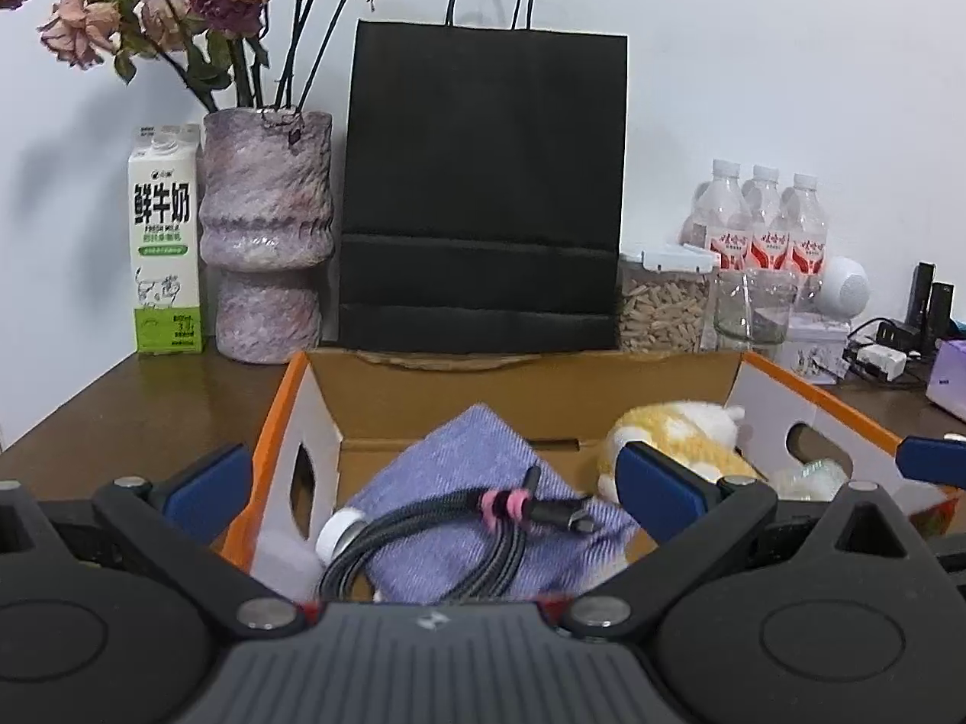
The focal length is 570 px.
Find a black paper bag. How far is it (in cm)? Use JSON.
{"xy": [477, 192], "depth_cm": 50.7}
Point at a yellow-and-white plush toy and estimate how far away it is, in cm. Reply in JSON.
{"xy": [667, 429], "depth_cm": 29.8}
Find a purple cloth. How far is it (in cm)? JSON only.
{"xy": [439, 466], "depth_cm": 28.0}
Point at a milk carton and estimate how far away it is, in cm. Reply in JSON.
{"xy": [165, 238], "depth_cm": 52.5}
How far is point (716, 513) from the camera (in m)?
0.082
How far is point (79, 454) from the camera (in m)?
0.339
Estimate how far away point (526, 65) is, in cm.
48.3
